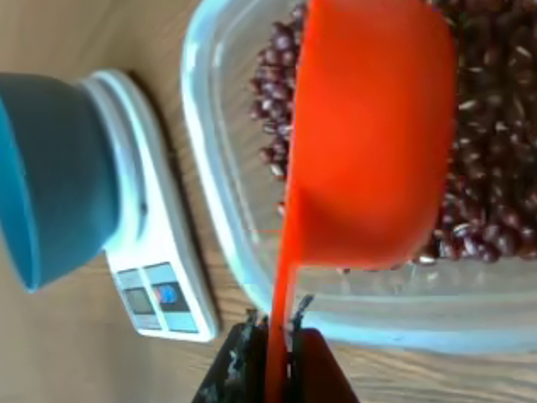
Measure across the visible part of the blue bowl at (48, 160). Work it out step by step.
Actual span ≈ 13.7 cm
Edge pixels: (29, 75), (71, 269)
Span in pixels = √((71 - 29)² + (269 - 75)²) = 198 px
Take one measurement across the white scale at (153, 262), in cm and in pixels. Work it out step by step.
Actual span ≈ 21.3 cm
Edge pixels: (97, 71), (176, 338)
Span in pixels = √((176 - 97)² + (338 - 71)²) = 278 px
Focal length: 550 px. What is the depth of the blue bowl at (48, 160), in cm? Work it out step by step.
Depth = focal length × actual span / span in pixels = 550 × 13.7 / 198 = 38.1 cm
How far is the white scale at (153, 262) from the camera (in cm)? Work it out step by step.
Depth = focal length × actual span / span in pixels = 550 × 21.3 / 278 = 42.1 cm
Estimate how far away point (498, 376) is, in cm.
20.7
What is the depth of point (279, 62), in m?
0.194
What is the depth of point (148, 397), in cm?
55.6
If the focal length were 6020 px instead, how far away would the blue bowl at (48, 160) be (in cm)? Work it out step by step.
Depth = focal length × actual span / span in pixels = 6020 × 13.7 / 198 = 416.5 cm
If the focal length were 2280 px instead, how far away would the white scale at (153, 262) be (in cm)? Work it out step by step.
Depth = focal length × actual span / span in pixels = 2280 × 21.3 / 278 = 174.7 cm
